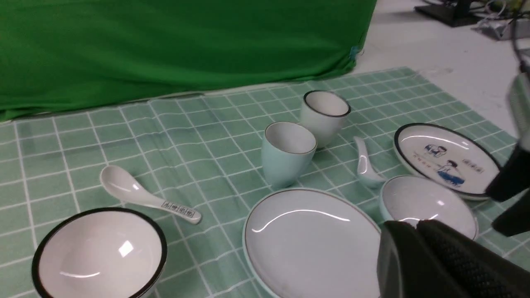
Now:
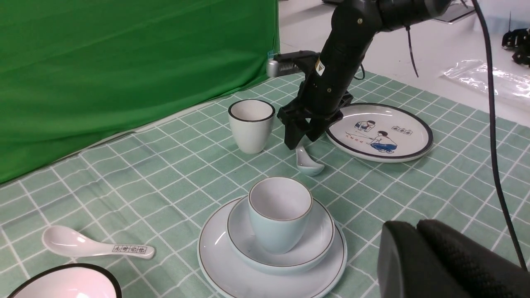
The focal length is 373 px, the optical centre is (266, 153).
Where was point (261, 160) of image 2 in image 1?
[321, 157]
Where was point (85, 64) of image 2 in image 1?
[177, 15]
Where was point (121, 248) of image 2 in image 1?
[170, 206]
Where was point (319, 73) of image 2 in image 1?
moved
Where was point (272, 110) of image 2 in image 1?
[348, 109]
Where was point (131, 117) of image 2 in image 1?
[204, 79]
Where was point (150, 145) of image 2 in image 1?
[215, 112]
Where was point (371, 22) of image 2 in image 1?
moved
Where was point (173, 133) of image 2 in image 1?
[239, 105]
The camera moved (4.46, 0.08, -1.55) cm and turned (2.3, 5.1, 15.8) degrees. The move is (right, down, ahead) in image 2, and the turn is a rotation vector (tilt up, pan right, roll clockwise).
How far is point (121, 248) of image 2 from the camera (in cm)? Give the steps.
Match in image 1: (170, 206)
Lens distortion: small
Without the rotation = (170, 206) rotated by (-2.3, -5.1, -15.8) degrees = (154, 252)
Disparity in x = 154 - 121 = 33 px
Pixels from centre = 154 - 266 = -112 px
Depth = (focal length × move right - pixels from centre × move ahead) / disparity = (373 × 4.46 - (-112) × (-1.55)) / 33 = (1663.58 - 173.6) / 33 = 1489.98 / 33 = 45.2 cm
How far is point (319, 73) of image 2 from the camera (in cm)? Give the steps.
Match in image 1: it moved, so can't triangulate
Estimated depth ≈ 51.8 cm
